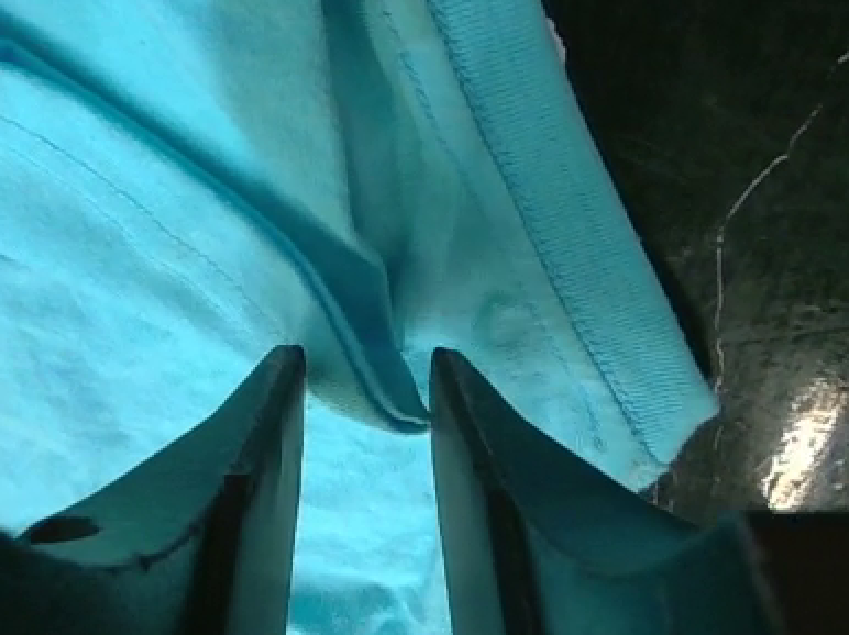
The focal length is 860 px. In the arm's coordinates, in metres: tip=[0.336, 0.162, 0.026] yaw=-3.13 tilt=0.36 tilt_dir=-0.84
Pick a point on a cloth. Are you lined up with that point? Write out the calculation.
Cloth: at (108, 58)
Spot straight below the gripper: (363, 367)
Offset right in the picture ≈ -0.039 m
Offset up in the picture ≈ 0.051 m
Picture right, in the arm's axes = (cos(yaw), sin(yaw)) = (cos(-3.13), sin(-3.13)) = (-1.000, -0.012)
Picture up, in the arm's axes = (-sin(yaw), cos(yaw)) = (0.012, -1.000)
Move = offset right × picture right + offset up × picture up = -0.039 × (-1.000, -0.012) + 0.051 × (0.012, -1.000) = (0.040, -0.051) m
New position = tip + move = (0.336, 0.162) + (0.040, -0.051) = (0.376, 0.111) m
Distance to move = √(0.040² + (-0.051)²) = 0.065 m
Lined up (within 0.02 m)? 0.065 ≥ 0.02, so no
